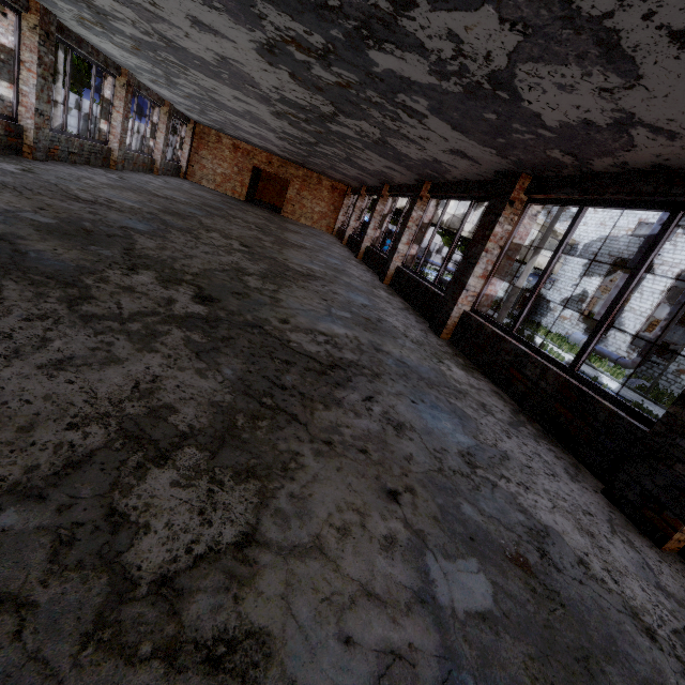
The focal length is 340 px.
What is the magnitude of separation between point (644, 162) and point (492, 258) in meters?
2.65

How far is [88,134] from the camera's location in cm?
1086

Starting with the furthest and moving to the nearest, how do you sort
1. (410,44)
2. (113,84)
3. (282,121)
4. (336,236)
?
(336,236), (113,84), (282,121), (410,44)

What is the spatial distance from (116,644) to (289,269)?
279 inches

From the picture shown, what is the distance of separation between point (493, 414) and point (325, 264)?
7.18 m

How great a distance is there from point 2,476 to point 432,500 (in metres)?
2.33

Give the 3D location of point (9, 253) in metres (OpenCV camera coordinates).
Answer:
(-3.34, -0.89, 3.43)

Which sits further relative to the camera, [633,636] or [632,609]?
[632,609]

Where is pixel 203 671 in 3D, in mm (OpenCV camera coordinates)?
(-467, 1108, 1153)

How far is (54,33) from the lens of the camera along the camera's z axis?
26.1 feet

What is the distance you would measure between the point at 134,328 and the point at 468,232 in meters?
27.9

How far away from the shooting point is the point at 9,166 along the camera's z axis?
22.6ft

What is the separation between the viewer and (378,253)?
13.0 m

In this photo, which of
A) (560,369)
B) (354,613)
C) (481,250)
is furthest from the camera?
(481,250)

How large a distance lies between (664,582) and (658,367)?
2445 cm

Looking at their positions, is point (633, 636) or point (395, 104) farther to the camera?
point (395, 104)

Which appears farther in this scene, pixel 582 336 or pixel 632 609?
pixel 582 336

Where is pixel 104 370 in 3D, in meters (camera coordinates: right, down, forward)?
(-1.63, 0.19, 2.35)

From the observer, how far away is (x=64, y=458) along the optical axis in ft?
5.46

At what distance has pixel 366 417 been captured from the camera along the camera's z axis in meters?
3.04

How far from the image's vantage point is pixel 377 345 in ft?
16.5

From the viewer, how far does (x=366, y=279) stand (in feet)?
34.1

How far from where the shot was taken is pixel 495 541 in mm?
2221
